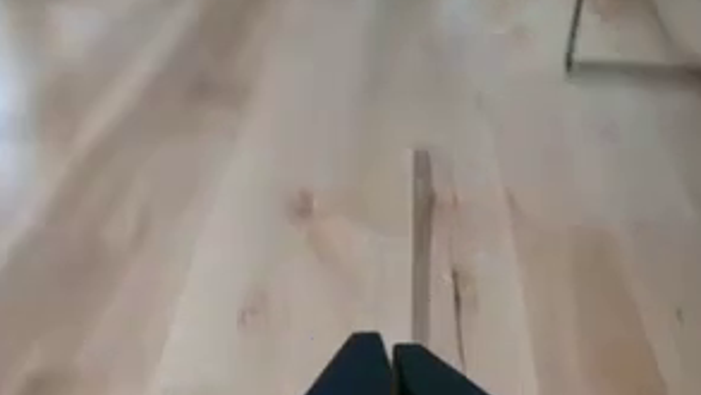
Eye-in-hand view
greater camera distance (the surface at (233,321), the surface at (565,130)): the surface at (565,130)
distance the surface at (364,123) to the surface at (565,130): 110 mm
the surface at (529,192) depth: 376 mm
camera-to-surface at (587,350) distance: 285 mm
the surface at (364,123) observed depth: 432 mm
viewer distance to the surface at (331,305): 302 mm
the surface at (5,360) depth from viewpoint: 270 mm
